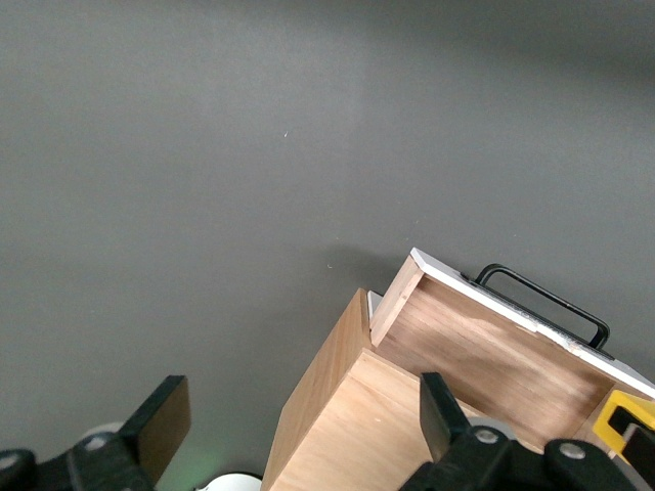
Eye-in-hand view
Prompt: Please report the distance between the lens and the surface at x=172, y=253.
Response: 0.620 m

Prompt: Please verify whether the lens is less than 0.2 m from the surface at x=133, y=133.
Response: no

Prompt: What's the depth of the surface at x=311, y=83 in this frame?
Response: 0.551 m

